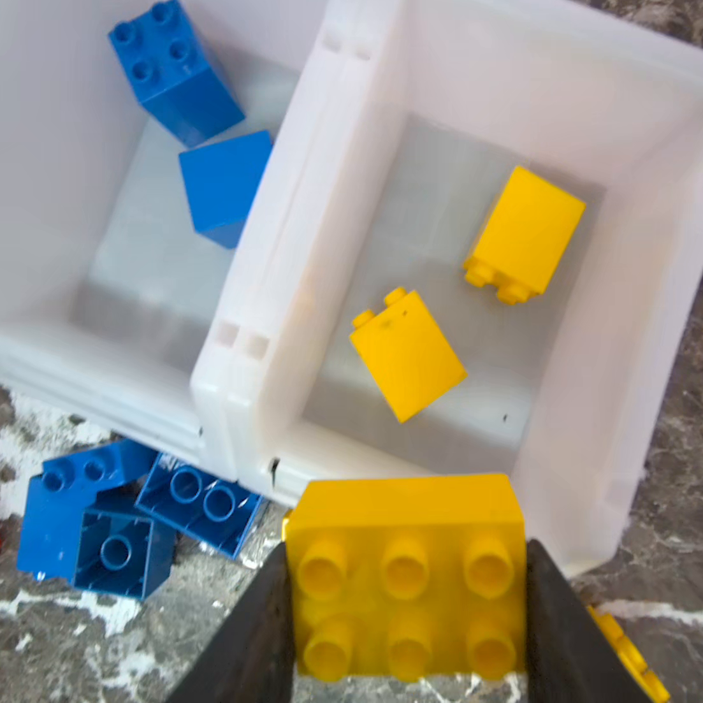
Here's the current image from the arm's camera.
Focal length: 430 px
If the camera were pointing due north, would the yellow brick at x=401, y=345 be west or east of the blue lego at x=172, y=69? East
If the image were mistakenly rotated a full 360 degrees, which side of centre would the yellow lego at x=512, y=260 land on, left or right? Right
To find the yellow lego at x=512, y=260 in the image after spotting the yellow brick at x=401, y=345, should I look left or right? Right
If the items were numbered upward starting from the bottom of the picture, which of the blue lego at x=172, y=69 or the yellow lego at x=512, y=260 gets the larger number? The blue lego
